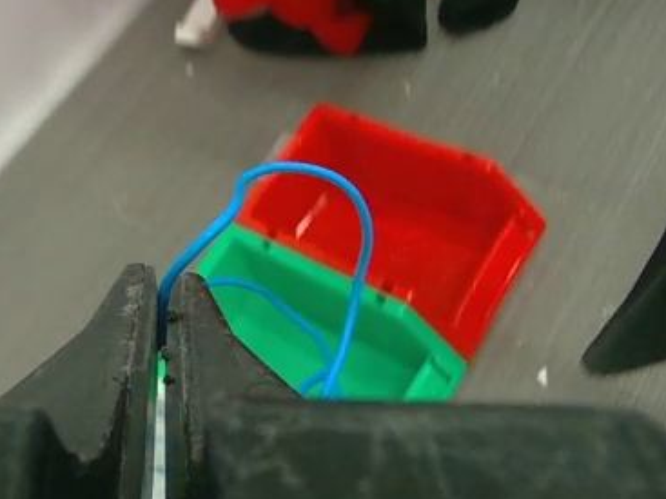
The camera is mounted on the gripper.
Q: Say the depth of the spot at [2, 216].
A: 69.8 cm
Q: Does the spot at [454, 180] fall at a range of less than 100 cm from the camera?
A: yes
Q: please estimate depth for the spot at [623, 236]
A: 60.7 cm
Q: Which has the larger distance to the camera, the spot at [111, 427] or the spot at [581, 291]?
A: the spot at [581, 291]
Q: How far is the spot at [118, 383] from where the picture was taken?
A: 8.7 cm
Q: Now find how far the spot at [454, 180] is from the spot at [623, 236].
A: 12.5 cm
